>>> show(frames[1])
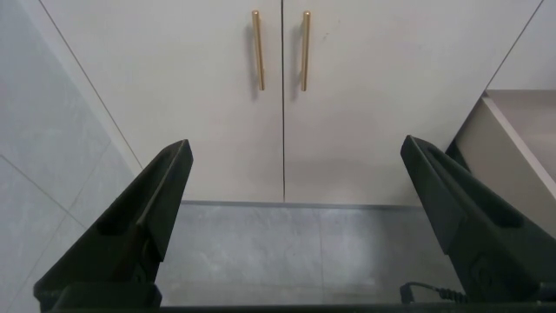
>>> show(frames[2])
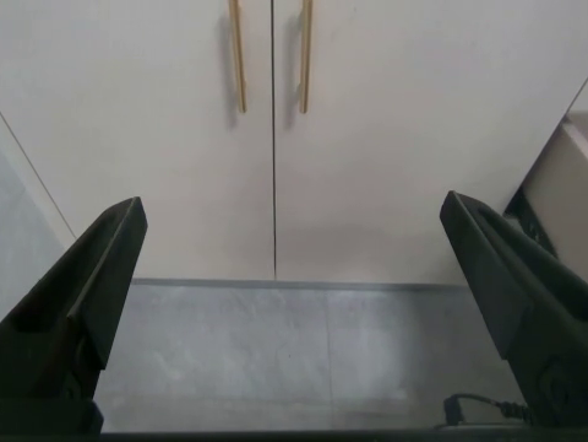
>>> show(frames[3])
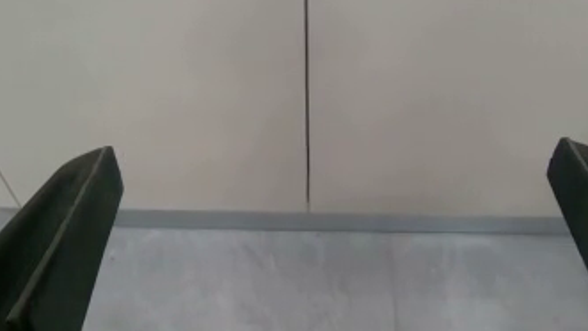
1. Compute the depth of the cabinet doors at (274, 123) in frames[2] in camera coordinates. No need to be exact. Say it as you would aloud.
fifty-six centimetres
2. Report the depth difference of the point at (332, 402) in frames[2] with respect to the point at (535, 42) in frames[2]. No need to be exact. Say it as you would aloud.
thirty-one centimetres
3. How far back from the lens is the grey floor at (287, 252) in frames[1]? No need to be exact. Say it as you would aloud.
eighty-eight centimetres
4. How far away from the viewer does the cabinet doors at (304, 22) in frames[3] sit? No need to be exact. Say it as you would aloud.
fifty-five centimetres
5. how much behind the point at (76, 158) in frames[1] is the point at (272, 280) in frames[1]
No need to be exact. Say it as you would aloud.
twenty-five centimetres
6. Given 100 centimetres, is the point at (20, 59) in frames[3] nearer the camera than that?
yes
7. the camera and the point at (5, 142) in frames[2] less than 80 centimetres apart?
yes
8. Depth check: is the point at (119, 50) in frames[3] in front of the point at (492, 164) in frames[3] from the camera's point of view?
yes
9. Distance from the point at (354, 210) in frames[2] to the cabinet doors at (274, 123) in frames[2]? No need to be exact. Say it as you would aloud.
twenty-three centimetres
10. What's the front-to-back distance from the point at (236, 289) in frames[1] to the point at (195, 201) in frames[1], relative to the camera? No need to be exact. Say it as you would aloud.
seventeen centimetres
